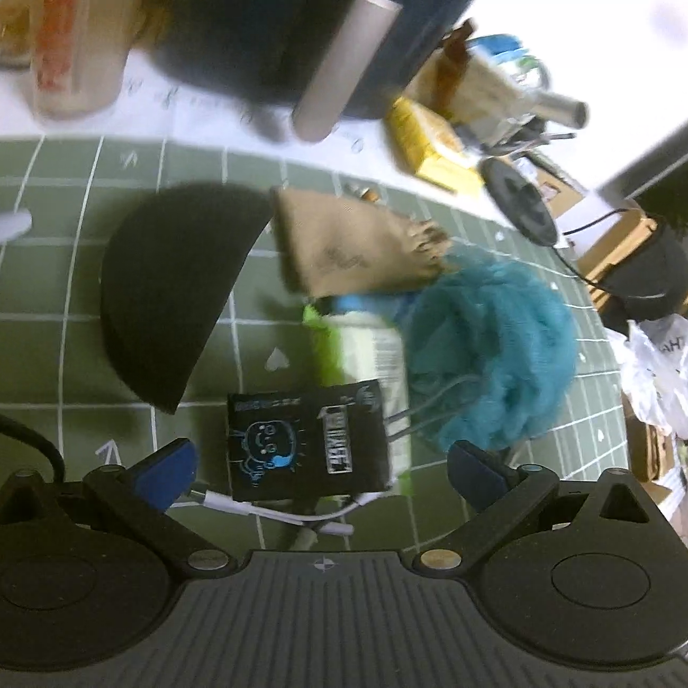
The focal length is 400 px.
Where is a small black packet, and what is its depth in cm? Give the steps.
Location: (310, 439)
Edges: (227, 451), (386, 435)
Size in pixels = sqrt((386 - 227)^2 + (451 - 435)^2) = 160 px
Physical size ≈ 7.2 cm
Depth = focal length * physical size / size in pixels = 400 * 7.2 / 160 = 18.0 cm
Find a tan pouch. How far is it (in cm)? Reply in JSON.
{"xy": [348, 249], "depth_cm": 25.4}
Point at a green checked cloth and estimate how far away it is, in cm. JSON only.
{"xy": [9, 370], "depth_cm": 15.0}
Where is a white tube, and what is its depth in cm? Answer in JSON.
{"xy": [373, 354], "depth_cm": 21.3}
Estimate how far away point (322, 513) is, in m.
0.198
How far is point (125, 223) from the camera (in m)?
0.162
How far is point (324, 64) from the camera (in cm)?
21.7
